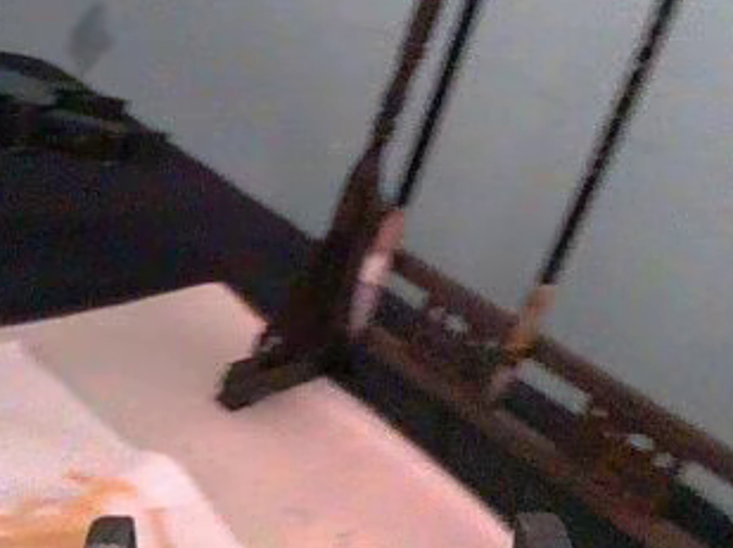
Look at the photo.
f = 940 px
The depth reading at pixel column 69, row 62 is 36.5 in.
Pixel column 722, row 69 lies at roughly 20.7 in from the camera.
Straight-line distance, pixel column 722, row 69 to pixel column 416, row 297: 10.2 in.
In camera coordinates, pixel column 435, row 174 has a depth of 25.9 in.
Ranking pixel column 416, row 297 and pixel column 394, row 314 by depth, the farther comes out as pixel column 416, row 297.
